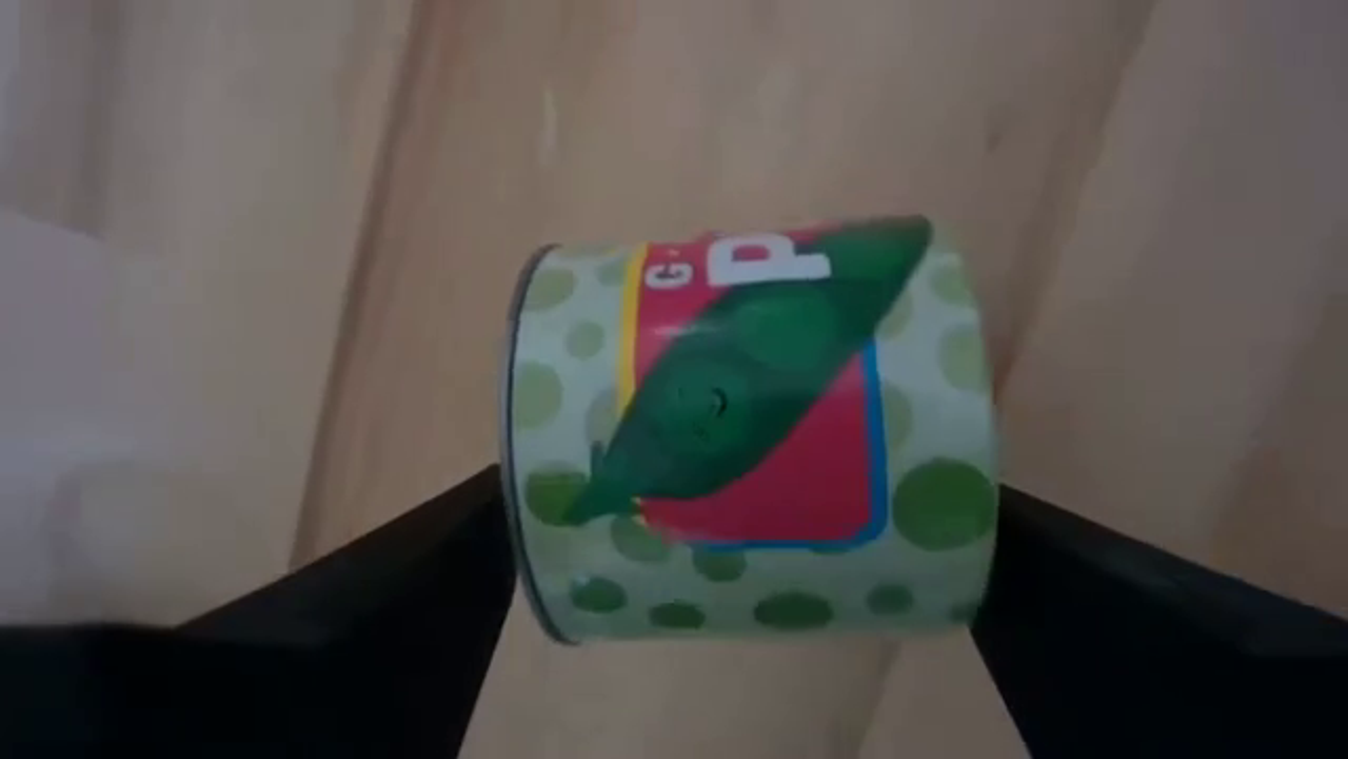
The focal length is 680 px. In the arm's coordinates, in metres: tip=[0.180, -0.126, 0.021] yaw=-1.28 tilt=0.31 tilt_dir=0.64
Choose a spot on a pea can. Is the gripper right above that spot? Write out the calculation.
Pea can: pixel (752, 431)
Spot straight below the gripper: (741, 504)
Gap right in the picture ≈ 0.002 m
Gap up in the picture ≈ 0.016 m
Picture right, in the arm's axes = (cos(yaw), sin(yaw)) = (cos(-1.28), sin(-1.28)) = (0.287, -0.958)
Picture up, in the arm's axes = (-sin(yaw), cos(yaw)) = (0.958, 0.287)
Move = gap right * picture right + gap up * picture up = 0.002 * (0.287, -0.958) + 0.016 * (0.958, 0.287) = (0.016, 0.003) m
Goal = tip + move = (0.180, -0.126) + (0.016, 0.003) = (0.196, -0.123) m
Length of the move = sqrt(0.016^2 + 0.003^2) = 0.016 m
Lined up (within 0.02 m)? 0.016 < 0.02, so yes
